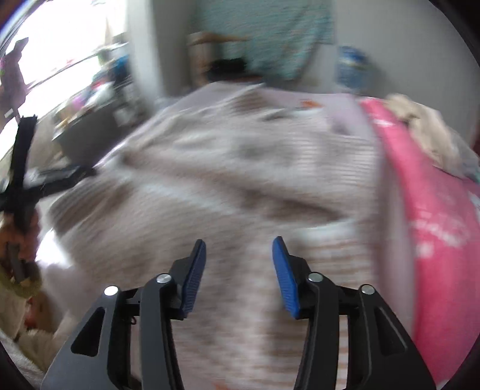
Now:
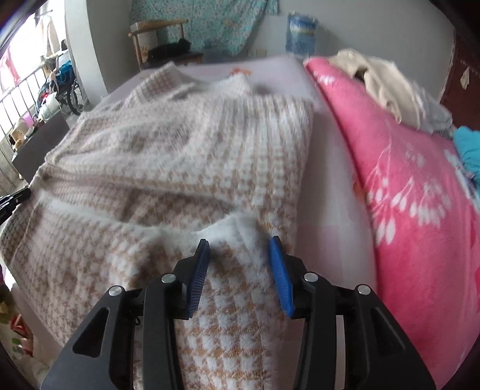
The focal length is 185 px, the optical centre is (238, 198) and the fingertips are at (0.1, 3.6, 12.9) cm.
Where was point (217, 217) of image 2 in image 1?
[327, 223]
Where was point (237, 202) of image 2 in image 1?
[347, 213]
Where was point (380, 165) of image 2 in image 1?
[424, 201]
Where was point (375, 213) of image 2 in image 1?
[418, 236]
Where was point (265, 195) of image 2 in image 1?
[364, 211]
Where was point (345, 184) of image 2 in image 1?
[401, 211]
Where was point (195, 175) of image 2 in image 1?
[313, 189]
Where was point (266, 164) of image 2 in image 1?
[361, 190]
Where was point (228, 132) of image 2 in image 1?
[326, 160]
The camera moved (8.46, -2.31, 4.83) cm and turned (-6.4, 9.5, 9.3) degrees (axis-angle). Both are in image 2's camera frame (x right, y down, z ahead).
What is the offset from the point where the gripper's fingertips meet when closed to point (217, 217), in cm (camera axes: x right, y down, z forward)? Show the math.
Match in image 1: (327, 223)
Lens distortion: too large to triangulate
Estimated depth ≈ 14.8 cm
Right of the camera = (x - centre x) · depth / focal length = (217 - 238) · 14.8 / 185 = -1.7 cm
Down from the camera = (y - centre y) · depth / focal length = (217 - 198) · 14.8 / 185 = 1.5 cm
Offset = (right, down, depth) - fingertips = (-1.7, 1.5, 14.8) - (0.1, 3.6, 12.9) = (-1.8, -2.1, 1.9) cm
Would the fingertips close on that exact spot? no
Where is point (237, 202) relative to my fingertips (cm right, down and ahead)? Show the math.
Match in image 1: (347, 213)
Lens distortion: too large to triangulate
Estimated depth ≈ 13.7 cm
Right of the camera = (x - centre x) · depth / focal length = (237 - 238) · 13.7 / 185 = -0.1 cm
Down from the camera = (y - centre y) · depth / focal length = (202 - 198) · 13.7 / 185 = 0.3 cm
Offset = (right, down, depth) - fingertips = (-0.1, 0.3, 13.7) - (0.1, 3.6, 12.9) = (-0.2, -3.3, 0.8) cm
Would the fingertips close on that exact spot? no
